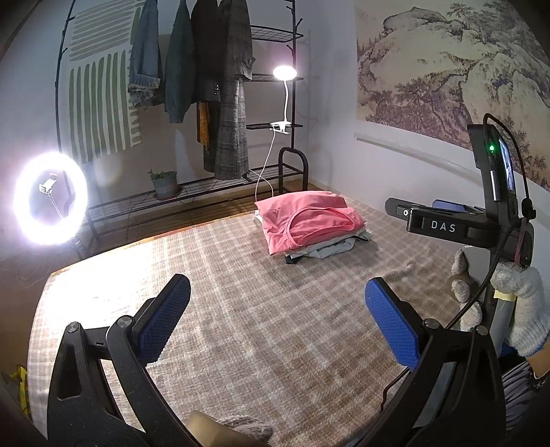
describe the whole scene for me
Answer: Black gripper fingers with blue pads reach in from the bottom over a wide surface covered in checked cloth, with a folded pile topped by a pink item near the far side. Behind it, clothes and a striped cloth hang on a black rack, with a glowing ring light on the left. On the right, a gloved hand holds a black device marked DAS in front of a wall with a landscape picture.
Find the distance between the pink garment at (309,220) and the camera. [m]
Answer: about 0.522 m
From the camera, how far is the checked beige blanket at (261,320)? [m]
Answer: about 0.345 m
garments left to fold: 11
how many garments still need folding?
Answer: There are 11 garments left to fold.
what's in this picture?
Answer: A handheld gripper view of a checked cloth-covered surface with a stack of folded clothes on it, a clothes rack behind and a person holding a device on the right.
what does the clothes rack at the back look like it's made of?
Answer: It looks like black metal.
